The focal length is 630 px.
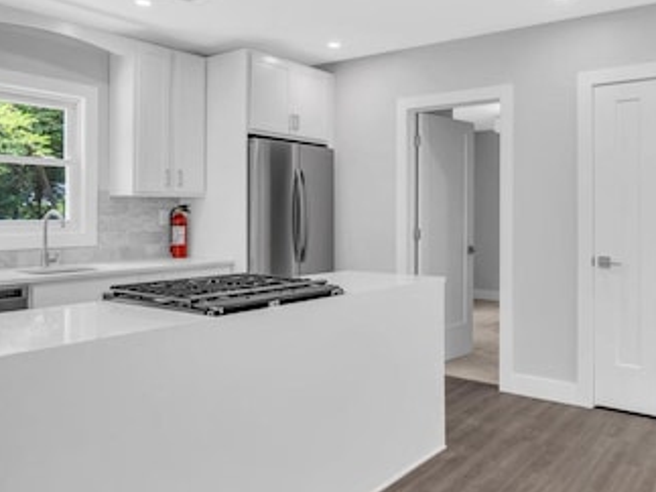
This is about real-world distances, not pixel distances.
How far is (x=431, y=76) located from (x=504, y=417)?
2.45m

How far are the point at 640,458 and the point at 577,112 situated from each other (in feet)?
6.70

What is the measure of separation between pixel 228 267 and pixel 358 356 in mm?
2124

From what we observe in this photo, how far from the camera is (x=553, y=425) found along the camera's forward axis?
12.0 feet

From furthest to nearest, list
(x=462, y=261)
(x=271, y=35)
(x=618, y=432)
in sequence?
(x=462, y=261) → (x=271, y=35) → (x=618, y=432)

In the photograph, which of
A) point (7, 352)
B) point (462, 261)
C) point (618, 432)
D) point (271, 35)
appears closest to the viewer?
point (7, 352)

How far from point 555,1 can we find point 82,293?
3.24 metres

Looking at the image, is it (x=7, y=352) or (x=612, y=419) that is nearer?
(x=7, y=352)

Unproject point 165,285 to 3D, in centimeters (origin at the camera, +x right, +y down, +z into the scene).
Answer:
(-62, 15, 248)

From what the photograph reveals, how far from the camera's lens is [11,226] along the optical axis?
4.09 m

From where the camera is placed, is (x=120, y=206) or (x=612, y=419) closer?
(x=612, y=419)

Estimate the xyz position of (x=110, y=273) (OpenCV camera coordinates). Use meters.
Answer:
(-1.28, 0.15, 3.81)

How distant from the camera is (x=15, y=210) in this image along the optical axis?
414cm

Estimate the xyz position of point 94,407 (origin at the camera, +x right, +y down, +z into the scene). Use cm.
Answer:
(-60, 41, 169)

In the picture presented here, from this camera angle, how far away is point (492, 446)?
338 centimetres

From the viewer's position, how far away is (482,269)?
29.3ft

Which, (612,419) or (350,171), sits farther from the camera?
(350,171)

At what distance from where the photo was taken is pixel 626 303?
380cm

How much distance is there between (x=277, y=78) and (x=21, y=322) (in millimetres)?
3248

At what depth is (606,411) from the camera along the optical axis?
3.88m

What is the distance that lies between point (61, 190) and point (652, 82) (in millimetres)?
3865

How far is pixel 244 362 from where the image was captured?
2.12 metres

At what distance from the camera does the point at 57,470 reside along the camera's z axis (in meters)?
1.62
